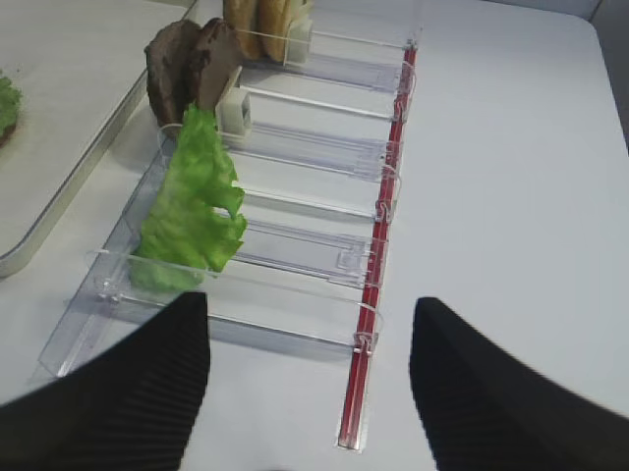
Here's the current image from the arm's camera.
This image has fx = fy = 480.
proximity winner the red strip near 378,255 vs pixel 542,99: the red strip near 378,255
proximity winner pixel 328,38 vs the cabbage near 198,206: the cabbage near 198,206
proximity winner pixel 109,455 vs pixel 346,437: pixel 109,455
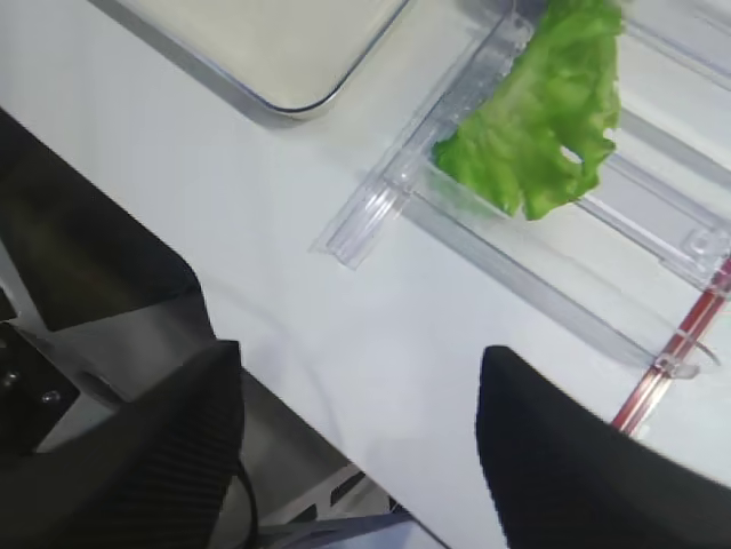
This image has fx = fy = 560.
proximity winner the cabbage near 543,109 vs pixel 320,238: the cabbage near 543,109
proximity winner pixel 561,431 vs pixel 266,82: pixel 561,431
